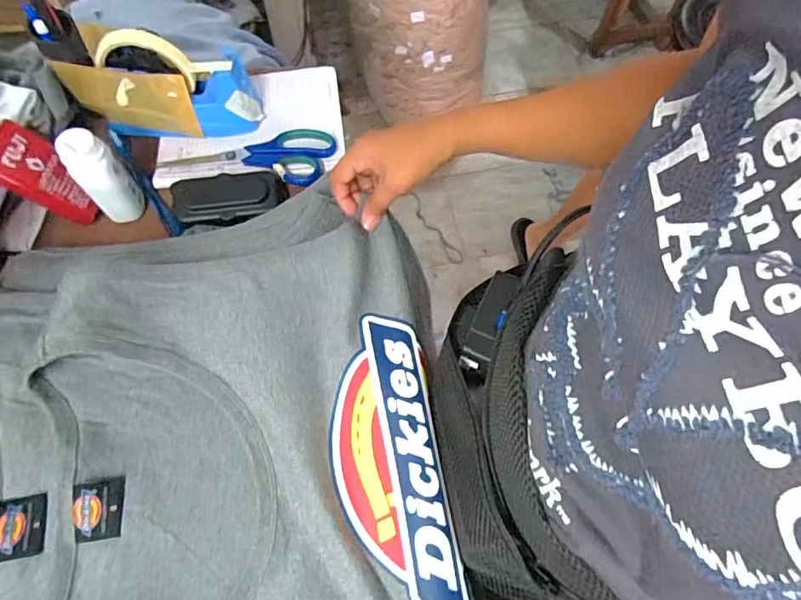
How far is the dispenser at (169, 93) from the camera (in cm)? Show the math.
Endpoints: (56, 74), (259, 95)
True size: about 21.5 cm
Apparent size = sqrt((259 - 56)^2 + (95 - 74)^2) = 204 px
Focal length: about 500 px
Depth = focal length * true size / apparent size = 500 * 21.5 / 204 = 52.7 cm
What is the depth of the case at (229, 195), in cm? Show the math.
Endpoints: (171, 203), (289, 194)
True size: about 12.4 cm
Apparent size = sqrt((289 - 171)^2 + (203 - 194)^2) = 118 px
Depth = focal length * true size / apparent size = 500 * 12.4 / 118 = 52.5 cm
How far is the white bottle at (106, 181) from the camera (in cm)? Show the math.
Endpoints: (62, 131), (140, 218)
True size: about 11.1 cm
Apparent size = sqrt((140 - 62)^2 + (218 - 131)^2) = 117 px
Depth = focal length * true size / apparent size = 500 * 11.1 / 117 = 47.4 cm
